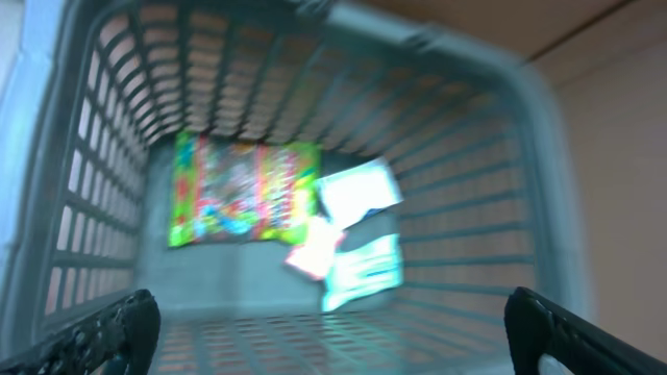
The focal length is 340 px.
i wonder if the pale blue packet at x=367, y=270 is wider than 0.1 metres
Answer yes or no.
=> no
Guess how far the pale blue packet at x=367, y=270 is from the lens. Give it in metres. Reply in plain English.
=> The depth of the pale blue packet at x=367, y=270 is 0.461 metres.
